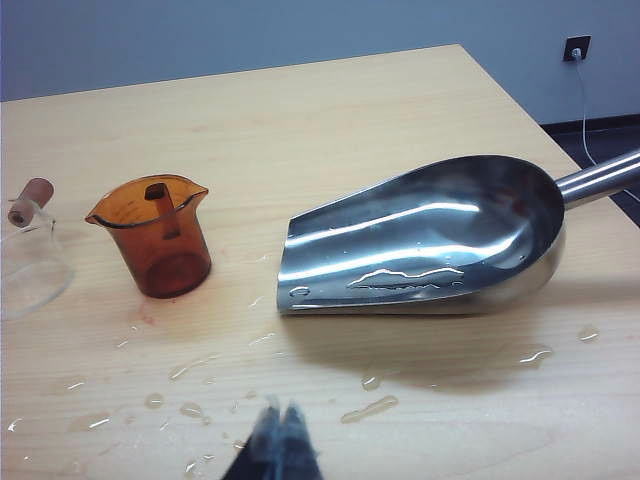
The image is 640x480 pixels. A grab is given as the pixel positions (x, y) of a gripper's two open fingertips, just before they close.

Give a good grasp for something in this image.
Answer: [[88, 265], [228, 213]]

